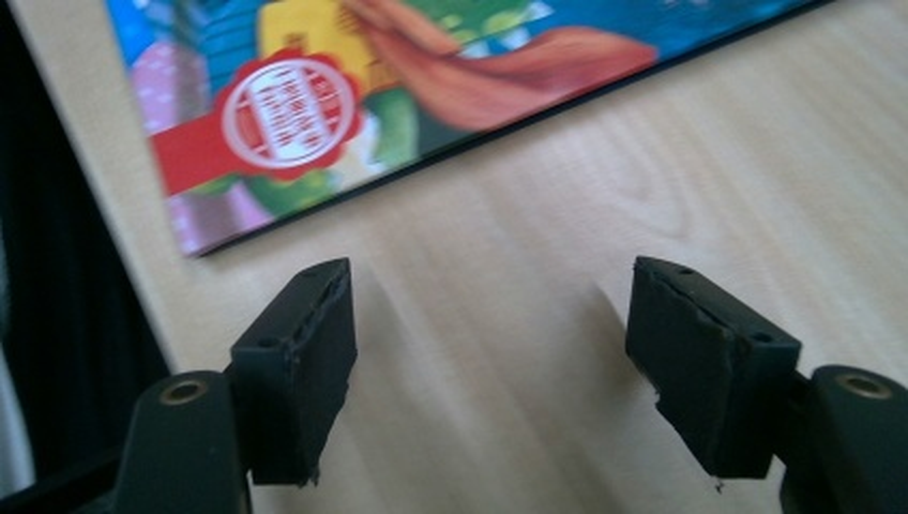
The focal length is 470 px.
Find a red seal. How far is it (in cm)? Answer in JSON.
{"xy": [279, 127], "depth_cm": 12.3}
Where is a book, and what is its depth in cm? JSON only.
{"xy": [307, 97], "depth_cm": 12.6}
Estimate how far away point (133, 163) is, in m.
0.12
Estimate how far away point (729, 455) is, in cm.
6.3
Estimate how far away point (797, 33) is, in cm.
13.3
